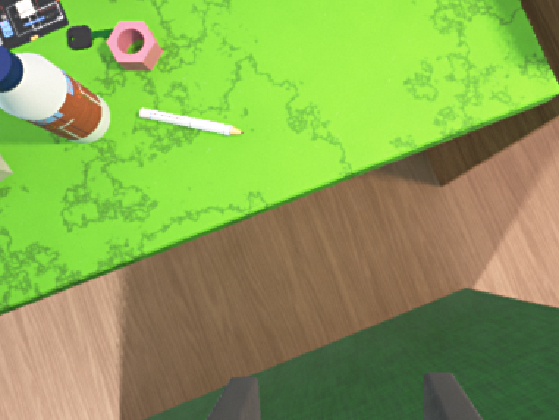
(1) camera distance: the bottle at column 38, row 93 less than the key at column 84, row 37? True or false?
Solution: True.
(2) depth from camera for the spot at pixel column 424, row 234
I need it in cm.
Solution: Approximately 100.0 centimetres.
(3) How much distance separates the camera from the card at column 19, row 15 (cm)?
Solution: Approximately 45.4 centimetres.
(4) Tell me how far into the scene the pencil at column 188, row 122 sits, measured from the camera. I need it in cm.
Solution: Approximately 41.7 centimetres.
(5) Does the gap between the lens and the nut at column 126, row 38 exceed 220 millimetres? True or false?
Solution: True.
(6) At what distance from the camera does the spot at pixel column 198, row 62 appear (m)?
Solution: Approximately 0.431 metres.
